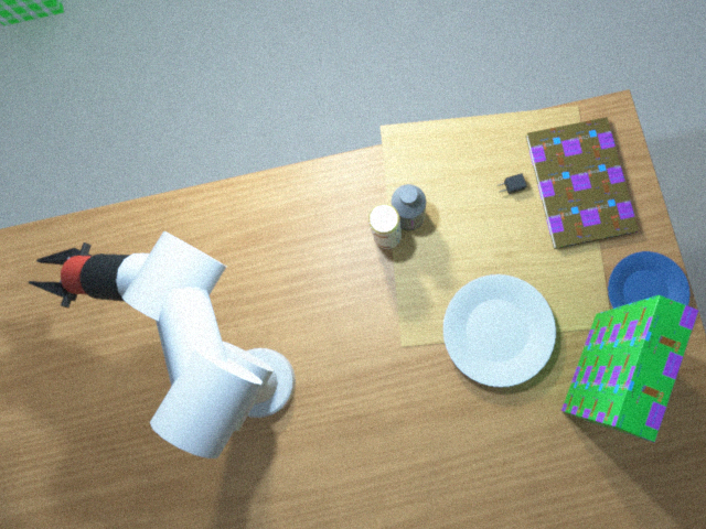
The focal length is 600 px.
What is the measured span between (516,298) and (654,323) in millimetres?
318

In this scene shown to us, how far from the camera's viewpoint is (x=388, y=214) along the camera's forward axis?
1.000m

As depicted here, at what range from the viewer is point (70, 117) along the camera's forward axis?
2.007 m

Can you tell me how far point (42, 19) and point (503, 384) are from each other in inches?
77.24

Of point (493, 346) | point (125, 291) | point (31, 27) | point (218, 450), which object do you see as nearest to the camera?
point (218, 450)

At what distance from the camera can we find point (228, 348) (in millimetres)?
889

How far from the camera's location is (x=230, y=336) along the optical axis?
1130 millimetres

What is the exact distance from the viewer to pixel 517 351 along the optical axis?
106.5 centimetres

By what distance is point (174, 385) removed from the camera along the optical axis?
725mm

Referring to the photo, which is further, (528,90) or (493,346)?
(528,90)

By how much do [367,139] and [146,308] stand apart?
1.253m

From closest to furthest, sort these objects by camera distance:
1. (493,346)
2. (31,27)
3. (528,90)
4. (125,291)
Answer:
(125,291), (493,346), (528,90), (31,27)

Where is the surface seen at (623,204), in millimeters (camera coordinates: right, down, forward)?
(503, -112, 1078)

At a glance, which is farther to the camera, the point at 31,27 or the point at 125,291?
the point at 31,27

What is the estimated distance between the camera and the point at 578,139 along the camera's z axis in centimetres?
110.8

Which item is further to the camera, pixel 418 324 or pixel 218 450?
pixel 418 324

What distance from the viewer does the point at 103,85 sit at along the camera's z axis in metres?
2.015

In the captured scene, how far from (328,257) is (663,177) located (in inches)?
47.82

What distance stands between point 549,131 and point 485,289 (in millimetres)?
329

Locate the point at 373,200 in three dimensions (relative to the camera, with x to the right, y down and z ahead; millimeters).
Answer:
(40, -124, 1147)

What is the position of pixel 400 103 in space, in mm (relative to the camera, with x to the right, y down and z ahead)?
(154, -517, 1903)

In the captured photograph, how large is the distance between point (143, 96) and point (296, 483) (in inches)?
56.49

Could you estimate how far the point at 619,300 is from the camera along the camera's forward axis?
1.055 m
